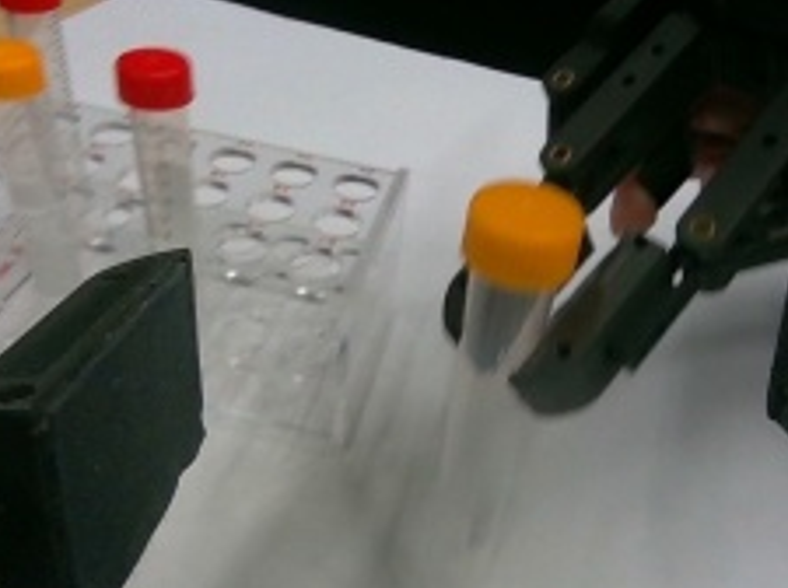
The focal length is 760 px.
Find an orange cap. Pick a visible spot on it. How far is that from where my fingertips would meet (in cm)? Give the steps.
Where the fingertips would meet: pixel (481, 321), depth ≈ 11.4 cm
Orange cap: pixel (527, 218), depth ≈ 13.2 cm
Forward = object depth - fingertip depth = 13.2 - 11.4 = 1.8 cm
Right of the fingertips ≈ 1.0 cm
Down from the fingertips ≈ -1.6 cm
Straight-line distance = √(forward² + right² + down²) = √(1.8² + 1.0² + (-1.6)²) = 2.6 cm
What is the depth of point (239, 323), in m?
0.264
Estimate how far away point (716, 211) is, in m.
0.149
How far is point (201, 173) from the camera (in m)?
0.277
